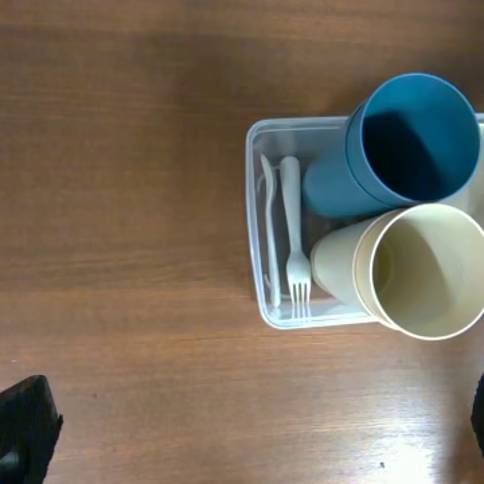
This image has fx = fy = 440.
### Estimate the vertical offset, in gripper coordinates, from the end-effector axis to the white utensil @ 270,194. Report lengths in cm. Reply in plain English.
The up/down offset of the white utensil @ 270,194 from the tool axis, in the gripper frame, is 8.8 cm down.

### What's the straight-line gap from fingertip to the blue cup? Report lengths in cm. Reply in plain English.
The gap between the jaw tips and the blue cup is about 33.8 cm.

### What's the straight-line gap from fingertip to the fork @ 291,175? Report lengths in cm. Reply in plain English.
The gap between the jaw tips and the fork @ 291,175 is about 38.6 cm.

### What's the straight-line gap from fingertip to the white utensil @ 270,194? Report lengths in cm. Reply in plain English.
The gap between the jaw tips and the white utensil @ 270,194 is about 38.4 cm.

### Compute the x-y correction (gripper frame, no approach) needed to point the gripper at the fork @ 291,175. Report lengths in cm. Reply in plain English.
The sideways and vertical offset from the gripper's axis to the fork @ 291,175 is 2.2 cm right and 6.8 cm down.

